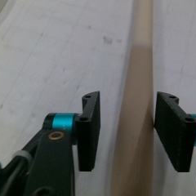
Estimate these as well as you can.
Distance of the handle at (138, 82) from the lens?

The depth of the handle at (138, 82) is 4.3 inches.

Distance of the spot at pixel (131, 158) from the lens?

The depth of the spot at pixel (131, 158) is 3.5 inches.

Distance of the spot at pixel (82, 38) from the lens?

The depth of the spot at pixel (82, 38) is 6.0 inches.

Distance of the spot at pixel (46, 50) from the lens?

The depth of the spot at pixel (46, 50) is 5.9 inches.

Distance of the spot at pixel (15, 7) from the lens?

The depth of the spot at pixel (15, 7) is 6.7 inches.

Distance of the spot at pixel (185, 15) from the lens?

The depth of the spot at pixel (185, 15) is 6.1 inches.

